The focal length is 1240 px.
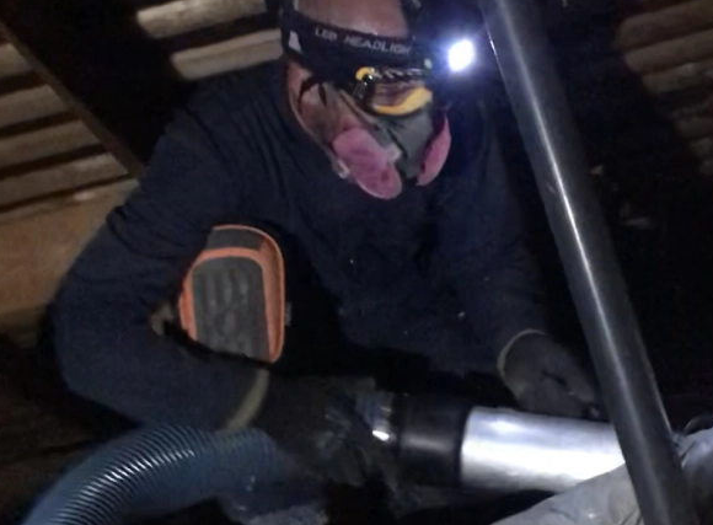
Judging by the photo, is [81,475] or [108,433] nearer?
[81,475]

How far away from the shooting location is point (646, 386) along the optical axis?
1.03m

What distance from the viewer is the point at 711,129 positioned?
2694mm

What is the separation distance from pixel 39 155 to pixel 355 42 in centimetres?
66

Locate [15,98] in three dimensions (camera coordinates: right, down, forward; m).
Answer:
(-0.52, -0.25, 1.88)

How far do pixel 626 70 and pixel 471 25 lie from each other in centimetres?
53

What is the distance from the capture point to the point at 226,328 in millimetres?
1813

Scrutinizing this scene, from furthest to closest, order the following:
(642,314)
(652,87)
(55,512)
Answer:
(642,314)
(652,87)
(55,512)

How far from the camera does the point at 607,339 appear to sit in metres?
1.02

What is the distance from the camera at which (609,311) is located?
1019mm

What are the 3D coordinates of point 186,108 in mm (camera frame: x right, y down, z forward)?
(-268, -242, 1951)

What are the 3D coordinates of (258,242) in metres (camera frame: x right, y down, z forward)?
(-0.14, -0.03, 1.79)

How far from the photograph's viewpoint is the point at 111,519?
1766mm

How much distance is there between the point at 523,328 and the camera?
2029mm

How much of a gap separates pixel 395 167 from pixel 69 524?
2.28ft

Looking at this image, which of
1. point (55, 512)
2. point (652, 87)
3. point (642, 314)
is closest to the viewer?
point (55, 512)

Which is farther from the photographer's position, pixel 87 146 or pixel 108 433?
pixel 108 433

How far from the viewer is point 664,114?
2595mm

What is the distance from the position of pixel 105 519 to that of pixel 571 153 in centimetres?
102

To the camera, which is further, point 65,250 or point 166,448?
point 65,250

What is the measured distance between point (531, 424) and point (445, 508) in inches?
21.9

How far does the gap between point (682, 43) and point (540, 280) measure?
564 millimetres

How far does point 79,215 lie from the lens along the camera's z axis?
2.24m
